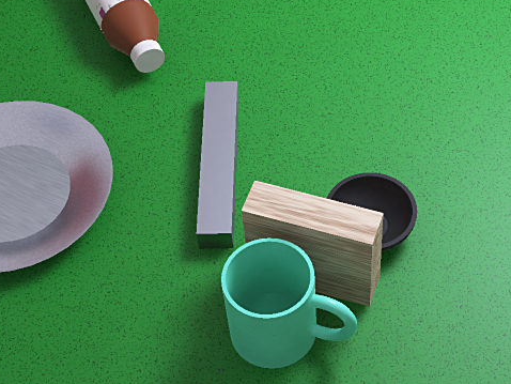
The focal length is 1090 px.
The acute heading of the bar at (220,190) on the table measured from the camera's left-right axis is 89 deg.
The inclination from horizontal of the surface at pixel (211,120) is 0 deg.
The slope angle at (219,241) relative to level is 90 deg.
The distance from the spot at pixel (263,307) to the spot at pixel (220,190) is 0.116 m.
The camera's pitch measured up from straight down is 36 deg.
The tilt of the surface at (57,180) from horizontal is 0 deg.
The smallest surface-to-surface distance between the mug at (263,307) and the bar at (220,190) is 0.053 m.
